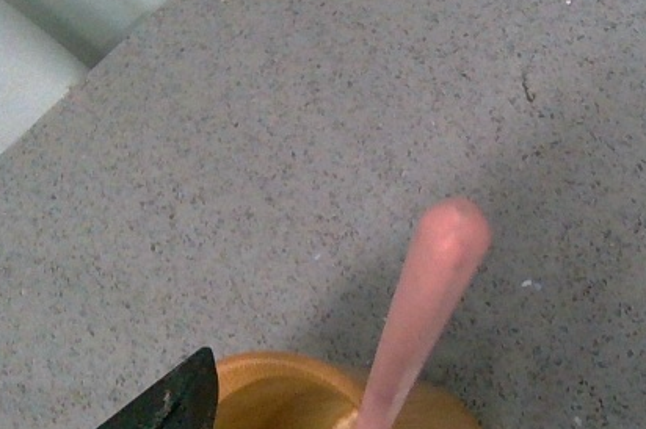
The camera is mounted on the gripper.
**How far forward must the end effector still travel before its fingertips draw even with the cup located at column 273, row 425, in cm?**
Around 7.3 cm

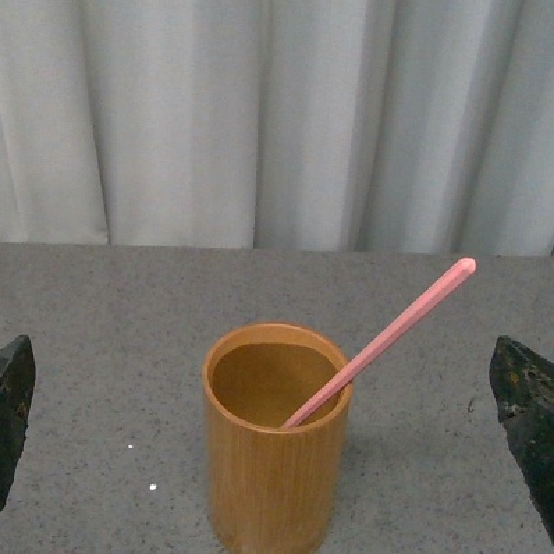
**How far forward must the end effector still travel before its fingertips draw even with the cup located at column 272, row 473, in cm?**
Around 11.0 cm

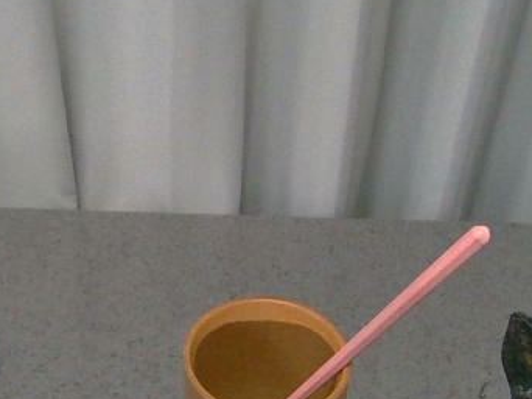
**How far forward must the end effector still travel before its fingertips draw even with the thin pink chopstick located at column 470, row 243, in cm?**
Around 12.6 cm

